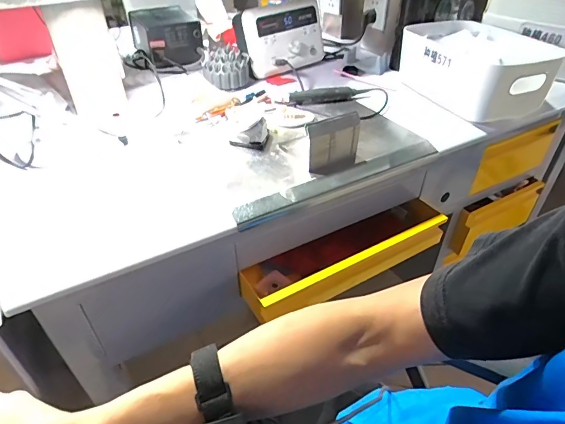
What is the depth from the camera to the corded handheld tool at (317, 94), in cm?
83.3
